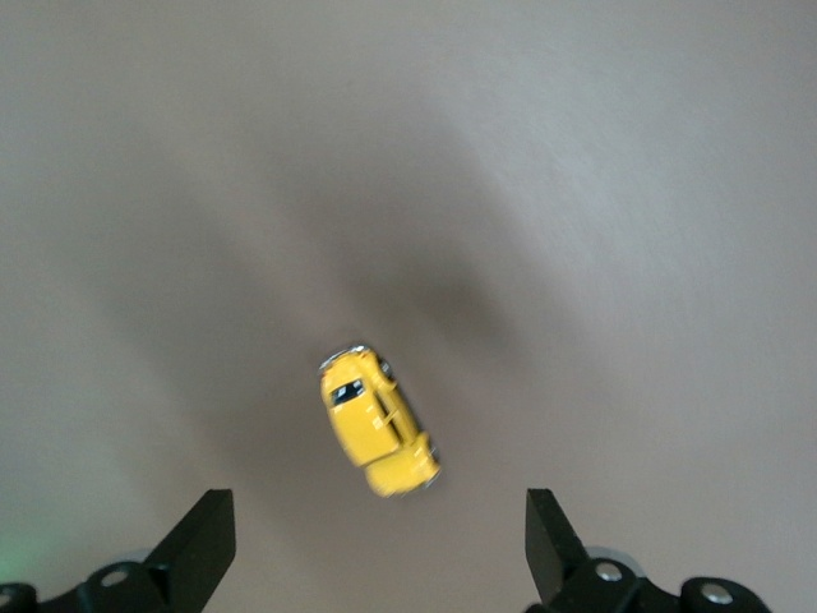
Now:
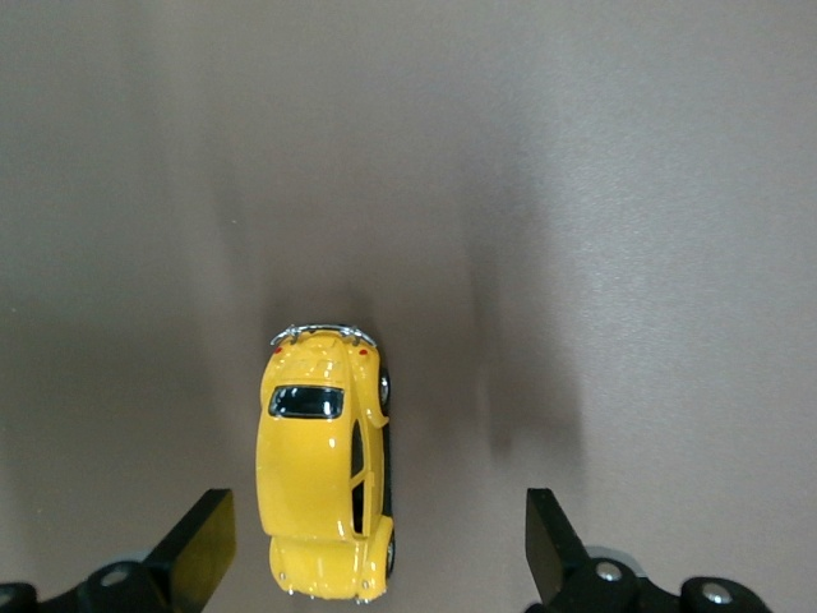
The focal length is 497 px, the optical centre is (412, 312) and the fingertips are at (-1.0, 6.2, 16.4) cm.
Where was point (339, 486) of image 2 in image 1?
[379, 426]
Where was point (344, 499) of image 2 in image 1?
[386, 431]
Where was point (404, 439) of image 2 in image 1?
[410, 390]
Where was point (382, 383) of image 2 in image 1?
[383, 366]
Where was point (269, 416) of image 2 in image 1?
[333, 408]
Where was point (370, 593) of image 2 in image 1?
[429, 476]
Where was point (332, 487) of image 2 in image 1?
[376, 428]
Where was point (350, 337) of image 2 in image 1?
[355, 352]
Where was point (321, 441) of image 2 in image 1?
[360, 408]
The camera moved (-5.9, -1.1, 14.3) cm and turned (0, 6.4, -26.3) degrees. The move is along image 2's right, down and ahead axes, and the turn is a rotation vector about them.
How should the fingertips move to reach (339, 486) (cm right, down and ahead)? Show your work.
In image 1: (379, 426)
Lens distortion: small
With the camera's turn undone = (379, 426) rotated by (0, -6.4, 26.3) degrees = (276, 389)
Shift in y = 389 - 486 = -97 px
Pixels from centre = 389 - 312 = 77 px
Depth = (focal length * move down - pixels from centre * move ahead) / shift = (497 * (-1.1) - 77 * 14.3) / (-97) = (-546.7 - 1101.1) / (-97) = -1647.8 / (-97) = 17.0 cm
Right of the camera = (x - centre x) * depth / focal length = (339 - 412) * 17.0 / 497 = -2.5 cm
Down from the camera = (y - centre y) * depth / focal length = (486 - 312) * 17.0 / 497 = 6.0 cm
Offset = (right, down, depth) - fingertips = (-2.5, 6.0, 17.0) - (-1.0, 6.2, 16.4) = (-1.5, -0.2, 0.6) cm
Between the fingers? maybe
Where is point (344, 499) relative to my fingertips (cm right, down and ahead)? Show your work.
In image 1: (386, 431)
Lens distortion: small
With the camera's turn undone = (386, 431) rotated by (0, -6.4, 26.3) degrees = (280, 396)
Shift in y = 396 - 499 = -103 px
Pixels from centre = 396 - 312 = 84 px
Depth = (focal length * move down - pixels from centre * move ahead) / shift = (497 * (-1.1) - 84 * 14.3) / (-103) = (-546.7 - 1201.2) / (-103) = -1747.9 / (-103) = 17.0 cm
Right of the camera = (x - centre x) * depth / focal length = (344 - 412) * 17.0 / 497 = -2.3 cm
Down from the camera = (y - centre y) * depth / focal length = (499 - 312) * 17.0 / 497 = 6.4 cm
Offset = (right, down, depth) - fingertips = (-2.3, 6.4, 17.0) - (-1.0, 6.2, 16.4) = (-1.3, 0.2, 0.6) cm
Between the fingers? maybe
